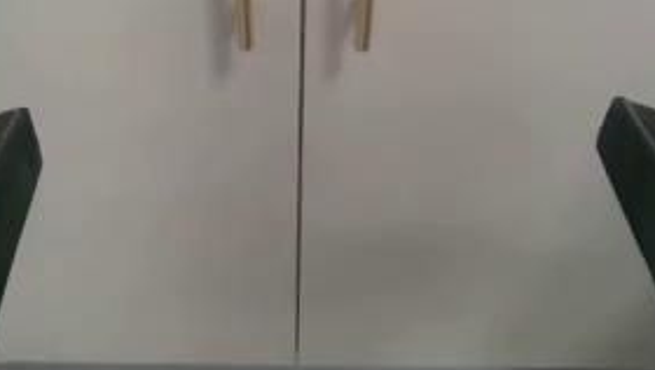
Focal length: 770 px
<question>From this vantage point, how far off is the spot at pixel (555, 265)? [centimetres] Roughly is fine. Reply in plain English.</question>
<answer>Around 73 cm.</answer>
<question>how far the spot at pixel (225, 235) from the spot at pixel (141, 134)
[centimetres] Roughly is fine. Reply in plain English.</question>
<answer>Best guess: 14 cm.</answer>
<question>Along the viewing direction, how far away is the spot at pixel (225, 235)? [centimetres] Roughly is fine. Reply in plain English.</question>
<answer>About 68 cm from the camera.</answer>
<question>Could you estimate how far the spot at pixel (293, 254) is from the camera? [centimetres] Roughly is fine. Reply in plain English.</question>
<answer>The camera is 71 cm from the spot at pixel (293, 254).</answer>
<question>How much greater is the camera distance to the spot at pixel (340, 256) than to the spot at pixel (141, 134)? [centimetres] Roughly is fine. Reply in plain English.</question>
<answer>The gap is 12 cm.</answer>
